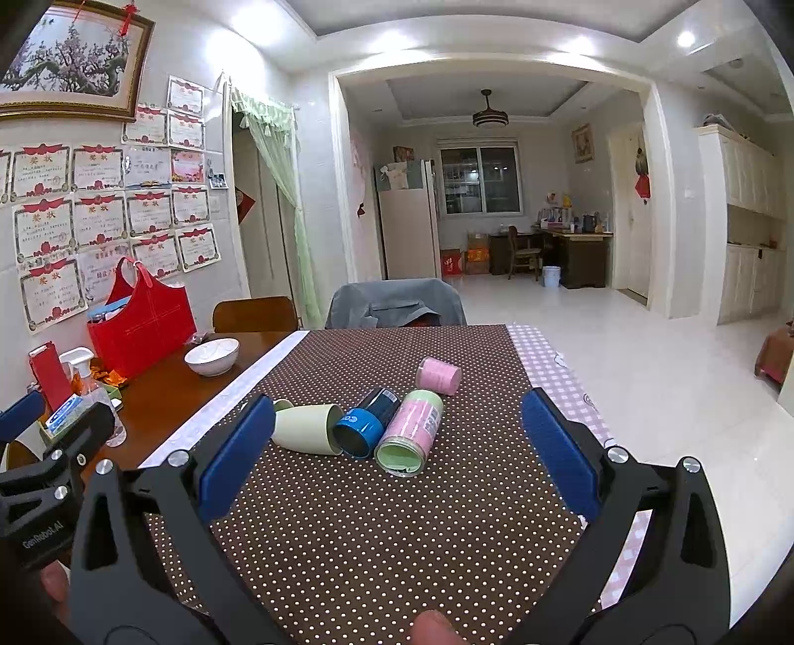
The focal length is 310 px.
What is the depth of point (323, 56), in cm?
188.1
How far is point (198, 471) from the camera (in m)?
0.062
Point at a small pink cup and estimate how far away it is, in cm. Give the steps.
Location: (439, 377)
Edges: (417, 370), (460, 381)
Size in pixels = sqrt((460 - 417)^2 + (381 - 370)^2) = 44 px
True size: about 8.3 cm
Depth = focal length * true size / size in pixels = 310 * 8.3 / 44 = 58.5 cm
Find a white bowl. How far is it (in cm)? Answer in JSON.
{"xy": [199, 359], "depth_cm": 72.2}
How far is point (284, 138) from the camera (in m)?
2.051
